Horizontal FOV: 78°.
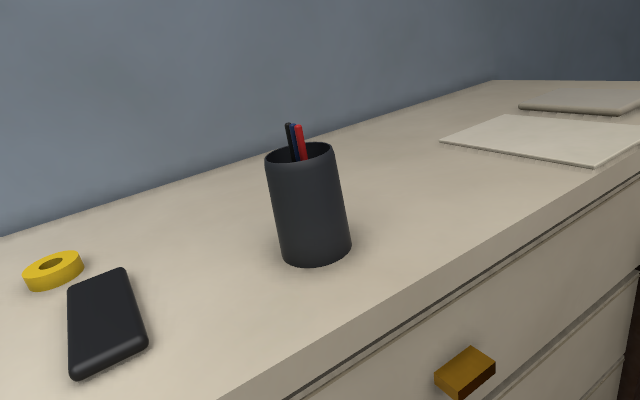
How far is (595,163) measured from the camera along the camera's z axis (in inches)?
23.14

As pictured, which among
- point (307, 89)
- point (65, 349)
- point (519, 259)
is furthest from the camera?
point (307, 89)

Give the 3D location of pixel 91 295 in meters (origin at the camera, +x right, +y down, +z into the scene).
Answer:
(-0.266, 0.111, 0.461)

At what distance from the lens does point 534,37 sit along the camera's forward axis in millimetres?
1434

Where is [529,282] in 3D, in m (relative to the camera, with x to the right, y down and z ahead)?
(0.303, 0.119, 0.572)

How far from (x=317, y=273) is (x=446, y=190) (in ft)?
0.87

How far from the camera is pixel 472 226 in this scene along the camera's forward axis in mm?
496

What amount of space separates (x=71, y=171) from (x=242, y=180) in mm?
331

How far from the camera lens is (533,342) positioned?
63.0 centimetres

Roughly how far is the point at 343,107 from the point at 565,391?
805 mm

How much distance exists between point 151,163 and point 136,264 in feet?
1.18

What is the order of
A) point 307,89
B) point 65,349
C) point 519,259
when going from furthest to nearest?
1. point 307,89
2. point 519,259
3. point 65,349

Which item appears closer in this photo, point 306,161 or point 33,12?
point 306,161

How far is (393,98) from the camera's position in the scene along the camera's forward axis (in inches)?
45.60

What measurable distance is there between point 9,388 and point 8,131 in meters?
0.53

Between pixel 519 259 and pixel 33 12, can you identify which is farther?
pixel 33 12

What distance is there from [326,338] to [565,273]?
465 millimetres

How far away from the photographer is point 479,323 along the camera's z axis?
0.53 m

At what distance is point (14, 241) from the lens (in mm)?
711

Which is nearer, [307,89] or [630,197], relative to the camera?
[630,197]

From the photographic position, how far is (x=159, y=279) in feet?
1.65

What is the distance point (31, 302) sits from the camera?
50.4 centimetres

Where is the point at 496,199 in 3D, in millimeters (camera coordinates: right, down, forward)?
(246, -1, 552)
